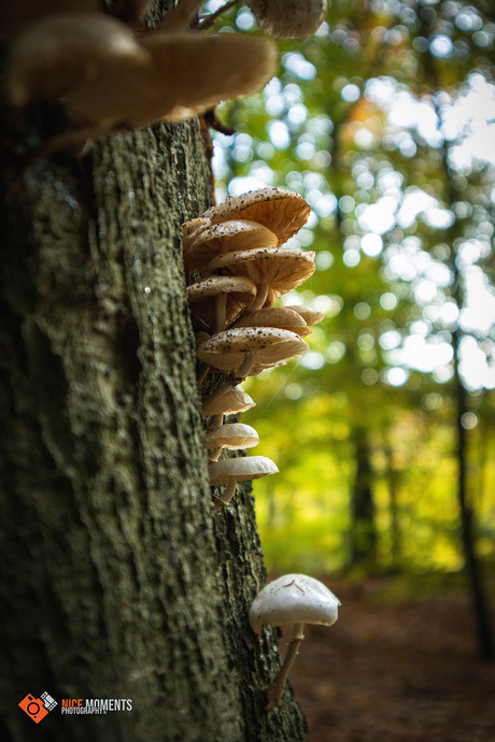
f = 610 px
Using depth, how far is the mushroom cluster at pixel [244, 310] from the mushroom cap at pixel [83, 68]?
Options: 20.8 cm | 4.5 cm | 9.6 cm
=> 20.8 cm
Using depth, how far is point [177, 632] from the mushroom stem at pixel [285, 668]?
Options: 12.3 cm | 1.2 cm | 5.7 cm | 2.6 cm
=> 12.3 cm
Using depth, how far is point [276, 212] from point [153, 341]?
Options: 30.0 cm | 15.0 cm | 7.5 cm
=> 15.0 cm
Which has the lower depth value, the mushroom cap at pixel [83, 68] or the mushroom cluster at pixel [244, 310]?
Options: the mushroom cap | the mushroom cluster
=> the mushroom cap
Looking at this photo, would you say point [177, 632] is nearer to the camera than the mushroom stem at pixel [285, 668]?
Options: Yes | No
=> Yes
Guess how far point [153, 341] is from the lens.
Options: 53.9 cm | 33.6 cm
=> 33.6 cm
